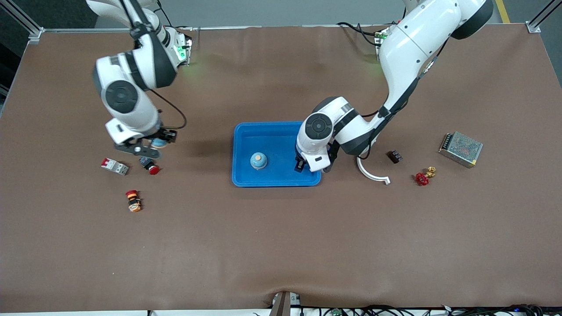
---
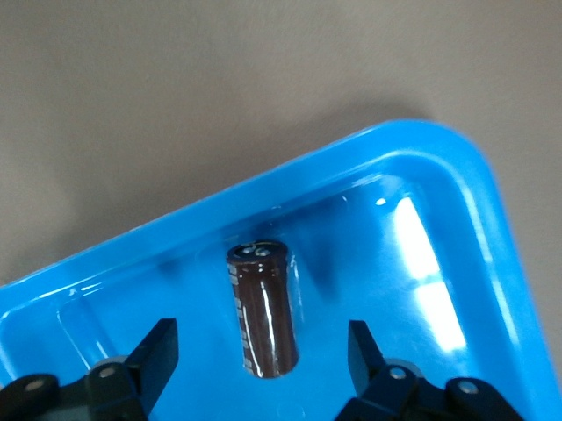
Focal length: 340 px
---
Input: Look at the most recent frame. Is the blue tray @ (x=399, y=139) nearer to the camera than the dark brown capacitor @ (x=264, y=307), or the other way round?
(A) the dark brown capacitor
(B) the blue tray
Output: B
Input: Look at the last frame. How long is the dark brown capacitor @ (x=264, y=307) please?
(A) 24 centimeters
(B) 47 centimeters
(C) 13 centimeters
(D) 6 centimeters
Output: D
